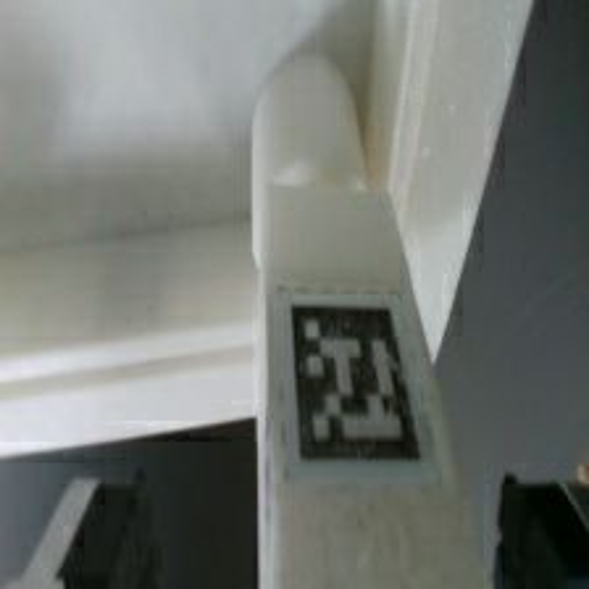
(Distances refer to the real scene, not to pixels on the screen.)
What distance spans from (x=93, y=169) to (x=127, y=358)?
3.5 centimetres

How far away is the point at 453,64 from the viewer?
0.095 meters

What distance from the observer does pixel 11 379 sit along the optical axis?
0.131 metres

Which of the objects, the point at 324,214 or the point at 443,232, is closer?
the point at 324,214

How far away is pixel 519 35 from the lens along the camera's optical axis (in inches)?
3.66

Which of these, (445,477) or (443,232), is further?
(443,232)

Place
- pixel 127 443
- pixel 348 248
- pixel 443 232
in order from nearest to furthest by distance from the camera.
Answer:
pixel 348 248
pixel 443 232
pixel 127 443

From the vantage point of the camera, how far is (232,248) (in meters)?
0.143

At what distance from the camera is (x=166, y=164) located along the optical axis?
0.133 metres

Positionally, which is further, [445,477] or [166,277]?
[166,277]

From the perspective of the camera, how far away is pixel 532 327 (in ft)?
0.653

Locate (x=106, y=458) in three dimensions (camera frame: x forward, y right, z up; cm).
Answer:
(21.5, -9.9, -4.9)

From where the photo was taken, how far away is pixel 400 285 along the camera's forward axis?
3.51 inches

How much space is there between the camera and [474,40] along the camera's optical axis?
0.093 metres

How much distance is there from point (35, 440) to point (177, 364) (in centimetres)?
5.0

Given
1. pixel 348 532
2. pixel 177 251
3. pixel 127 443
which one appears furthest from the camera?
pixel 127 443

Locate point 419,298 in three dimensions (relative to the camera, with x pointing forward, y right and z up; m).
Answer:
(0.133, 0.039, -0.002)

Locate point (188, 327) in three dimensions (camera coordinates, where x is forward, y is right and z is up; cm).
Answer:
(13.1, -3.5, -0.7)

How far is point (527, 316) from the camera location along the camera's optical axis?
0.195 meters

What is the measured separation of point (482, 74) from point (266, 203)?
0.174ft

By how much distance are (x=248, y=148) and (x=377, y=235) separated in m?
0.054

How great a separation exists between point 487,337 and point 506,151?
68 millimetres
